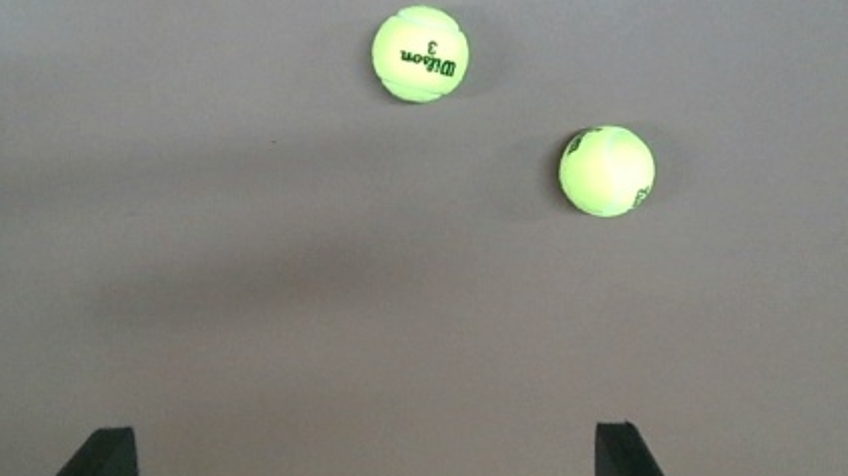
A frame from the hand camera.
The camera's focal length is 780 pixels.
1. How should I move, left or right, to get my gripper in line with the tennis ball at (420, 43)?
Should be right.
2. Estimate how much forward motion is left before the fingertips come level with the tennis ball at (420, 43). Use centimetres.
That'd be 39 cm.
3. What vertical correction in the tool frame aligns the tool tip with the tennis ball at (420, 43), in centimetres?
The tennis ball at (420, 43) is 9 cm up.
